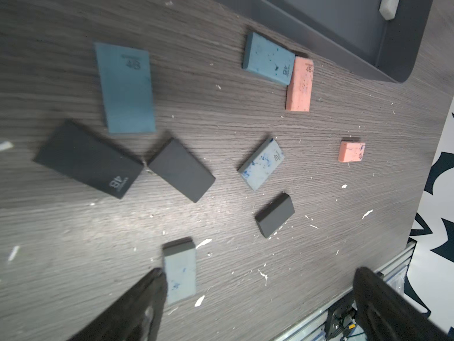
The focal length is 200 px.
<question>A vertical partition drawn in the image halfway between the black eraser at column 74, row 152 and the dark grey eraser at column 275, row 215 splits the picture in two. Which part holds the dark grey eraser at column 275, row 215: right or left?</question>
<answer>right</answer>
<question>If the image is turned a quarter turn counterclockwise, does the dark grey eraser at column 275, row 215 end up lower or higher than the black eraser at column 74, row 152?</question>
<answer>higher</answer>
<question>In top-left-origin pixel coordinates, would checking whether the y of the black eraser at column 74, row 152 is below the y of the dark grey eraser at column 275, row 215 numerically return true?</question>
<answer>yes</answer>
